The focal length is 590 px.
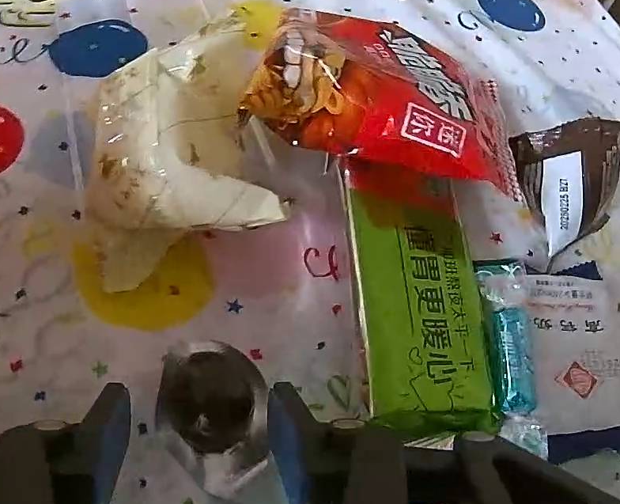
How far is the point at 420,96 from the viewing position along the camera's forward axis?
19.5 centimetres

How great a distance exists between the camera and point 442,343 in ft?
0.59

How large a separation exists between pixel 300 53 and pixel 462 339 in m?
0.11

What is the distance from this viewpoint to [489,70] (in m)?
0.29

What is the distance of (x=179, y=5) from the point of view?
0.858 feet

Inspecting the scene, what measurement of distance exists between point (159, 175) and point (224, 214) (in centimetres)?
2.2

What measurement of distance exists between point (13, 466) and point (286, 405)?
0.06 m

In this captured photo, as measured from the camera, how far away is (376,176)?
0.21m

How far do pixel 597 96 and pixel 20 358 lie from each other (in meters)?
0.32

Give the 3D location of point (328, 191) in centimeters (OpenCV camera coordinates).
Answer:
(0.7, -2.2, 22.1)

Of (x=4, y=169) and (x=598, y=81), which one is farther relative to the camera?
(x=598, y=81)

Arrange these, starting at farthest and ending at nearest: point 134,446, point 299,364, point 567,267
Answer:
point 567,267, point 299,364, point 134,446

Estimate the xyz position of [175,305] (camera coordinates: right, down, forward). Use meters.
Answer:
(-0.043, 0.017, 0.185)

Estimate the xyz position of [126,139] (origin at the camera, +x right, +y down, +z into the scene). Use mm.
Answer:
(-53, -33, 165)

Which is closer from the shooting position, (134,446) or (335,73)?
(134,446)

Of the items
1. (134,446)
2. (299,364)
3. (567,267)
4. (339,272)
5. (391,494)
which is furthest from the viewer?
(567,267)

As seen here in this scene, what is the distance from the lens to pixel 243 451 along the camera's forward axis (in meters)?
0.16

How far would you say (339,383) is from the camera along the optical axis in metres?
0.18

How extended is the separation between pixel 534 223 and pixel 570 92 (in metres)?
0.11

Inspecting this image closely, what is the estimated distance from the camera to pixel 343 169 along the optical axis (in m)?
0.21

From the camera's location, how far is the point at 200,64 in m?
0.18

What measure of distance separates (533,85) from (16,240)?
0.847ft

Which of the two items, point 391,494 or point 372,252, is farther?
point 372,252
